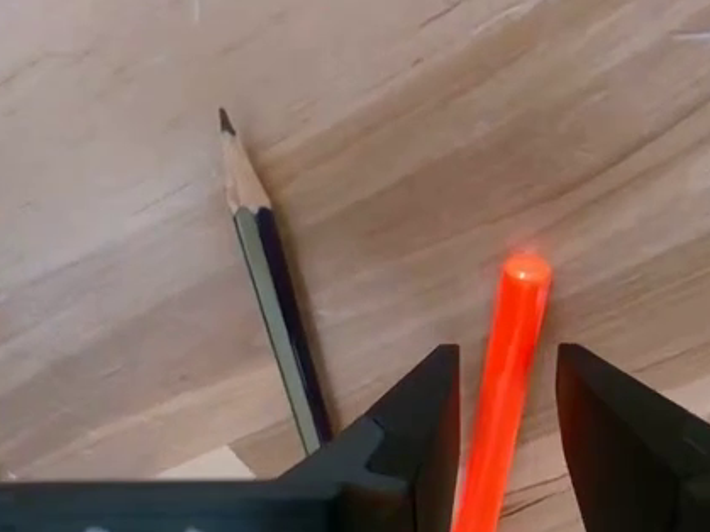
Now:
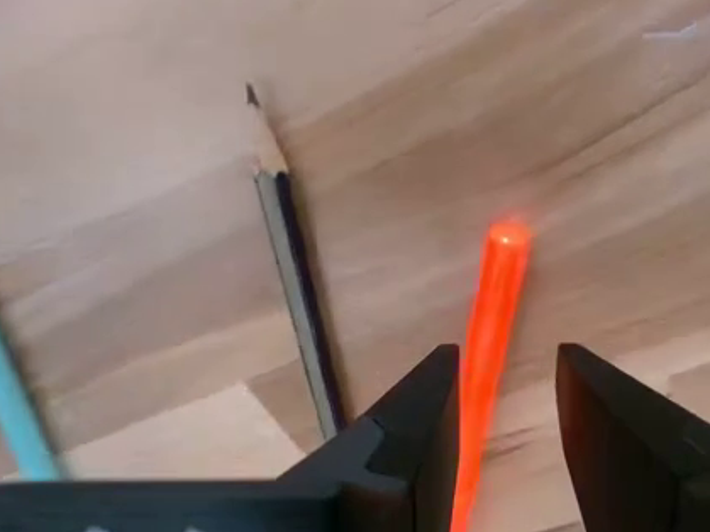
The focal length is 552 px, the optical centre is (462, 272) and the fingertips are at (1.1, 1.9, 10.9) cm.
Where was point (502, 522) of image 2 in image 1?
out of view
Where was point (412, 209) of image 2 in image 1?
[413, 244]
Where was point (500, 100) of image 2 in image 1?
[510, 117]
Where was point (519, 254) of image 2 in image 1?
[538, 289]
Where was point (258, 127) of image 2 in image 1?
[234, 158]
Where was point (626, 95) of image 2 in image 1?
[653, 105]
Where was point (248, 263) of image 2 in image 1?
[227, 311]
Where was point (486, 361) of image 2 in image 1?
[503, 406]
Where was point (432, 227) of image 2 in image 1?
[436, 264]
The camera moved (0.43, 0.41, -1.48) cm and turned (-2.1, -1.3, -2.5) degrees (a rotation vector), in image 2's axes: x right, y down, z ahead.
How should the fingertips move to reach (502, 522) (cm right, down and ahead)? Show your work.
Same point in image 1: out of view, so can't triangulate
Depth by eye ≈ 17.2 cm
Right of the camera = (x − centre x) × depth / focal length = (502 − 462) × 17.2 / 552 = 1.2 cm
Down from the camera = (y − centre y) × depth / focal length = (522 − 272) × 17.2 / 552 = 7.8 cm
From the fingertips = (right, down, depth) − fingertips = (1.2, 7.8, 17.2) − (1.1, 1.9, 10.9) = (0.1, 5.9, 6.3) cm
Would closing now pinch that exact spot? no
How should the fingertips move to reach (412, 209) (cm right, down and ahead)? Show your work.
Same point in image 1: (413, 244)
Lens distortion: small
Without the rotation = (413, 244) rotated by (2.1, 1.3, 2.5) degrees = (427, 222)
Shift in x = 427 − 412 = 15 px
Pixels from centre = 427 − 462 = -35 px
Depth = (focal length × move right − pixels from centre × move ahead) / shift = (552 × 0.43 − (-35) × (-1.48)) / 15 = (237.36 − 51.8) / 15 = 185.56 / 15 = 12.4 cm
Right of the camera = (x − centre x) × depth / focal length = (412 − 462) × 12.4 / 552 = -1.1 cm
Down from the camera = (y − centre y) × depth / focal length = (209 − 272) × 12.4 / 552 = -1.4 cm
From the fingertips = (right, down, depth) − fingertips = (-1.1, -1.4, 12.4) − (1.1, 1.9, 10.9) = (-2.2, -3.3, 1.5) cm
Would closing now pinch that exact spot? no
